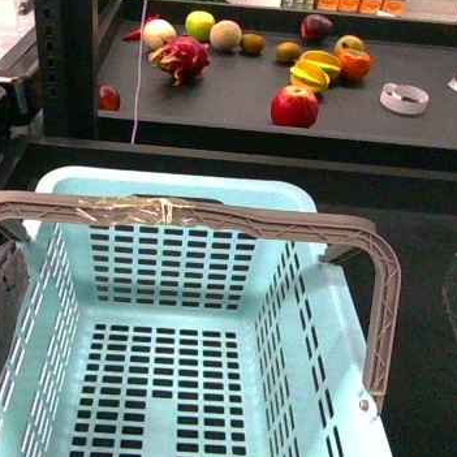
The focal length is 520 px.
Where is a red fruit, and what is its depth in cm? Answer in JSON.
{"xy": [293, 108], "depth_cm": 105.8}
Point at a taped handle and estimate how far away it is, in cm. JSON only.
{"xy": [7, 205], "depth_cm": 34.5}
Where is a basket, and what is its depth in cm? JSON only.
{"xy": [189, 339], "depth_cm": 62.8}
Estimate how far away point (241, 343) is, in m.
0.63
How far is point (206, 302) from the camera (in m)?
0.65
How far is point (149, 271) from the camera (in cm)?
63.6
